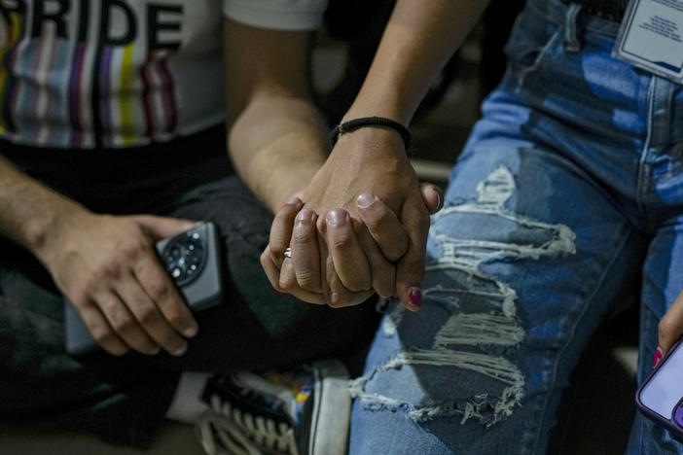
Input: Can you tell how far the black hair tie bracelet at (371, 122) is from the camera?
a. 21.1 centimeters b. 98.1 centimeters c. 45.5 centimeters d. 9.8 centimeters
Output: b.
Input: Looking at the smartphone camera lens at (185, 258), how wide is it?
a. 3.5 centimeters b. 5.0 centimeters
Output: b.
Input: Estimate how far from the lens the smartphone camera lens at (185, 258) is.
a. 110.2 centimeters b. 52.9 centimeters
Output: a.
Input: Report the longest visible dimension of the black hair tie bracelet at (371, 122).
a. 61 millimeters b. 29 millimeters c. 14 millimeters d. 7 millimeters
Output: a.
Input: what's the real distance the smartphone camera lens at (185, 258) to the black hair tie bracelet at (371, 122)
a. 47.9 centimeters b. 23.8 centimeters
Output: b.
